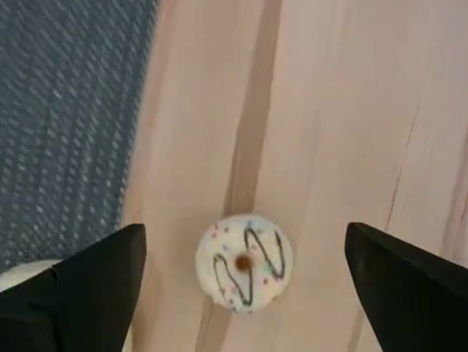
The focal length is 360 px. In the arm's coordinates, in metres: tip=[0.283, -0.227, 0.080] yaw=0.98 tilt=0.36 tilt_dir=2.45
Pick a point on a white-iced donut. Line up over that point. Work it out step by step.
White-iced donut: at (243, 257)
Spot straight below the gripper: (230, 217)
Offset right in the image ≈ 0.006 m
Offset up in the image ≈ -0.019 m
Image right, in the arm's axes = (cos(yaw), sin(yaw)) = (cos(0.98), sin(0.98)) = (0.557, 0.830)
Image up, in the arm's axes = (-sin(yaw), cos(yaw)) = (-0.830, 0.557)
Move = offset right × image right + offset up × image up = 0.006 × (0.557, 0.830) + (-0.019) × (-0.830, 0.557) = (0.019, -0.006) m
New position = tip + move = (0.283, -0.227) + (0.019, -0.006) = (0.302, -0.233) m
Distance to move = √(0.019² + (-0.006)²) = 0.01992 m
Already lined up (within 0.02 m)? 0.01992 < 0.02, so yes
